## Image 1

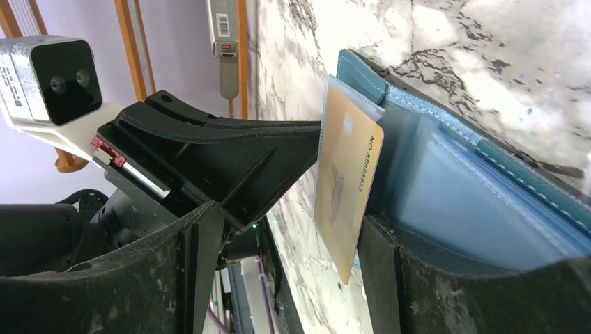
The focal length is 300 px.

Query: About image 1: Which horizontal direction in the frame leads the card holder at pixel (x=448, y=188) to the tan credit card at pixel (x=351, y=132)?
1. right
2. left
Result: 2
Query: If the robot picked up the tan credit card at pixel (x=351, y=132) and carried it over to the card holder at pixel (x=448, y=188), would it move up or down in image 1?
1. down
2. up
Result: 1
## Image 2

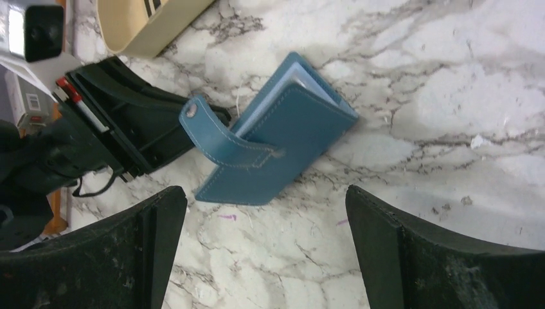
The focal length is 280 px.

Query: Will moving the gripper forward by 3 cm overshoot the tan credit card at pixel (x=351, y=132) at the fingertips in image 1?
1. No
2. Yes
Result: 2
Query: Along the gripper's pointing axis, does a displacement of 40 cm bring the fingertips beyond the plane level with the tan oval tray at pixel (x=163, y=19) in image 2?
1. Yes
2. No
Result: 1
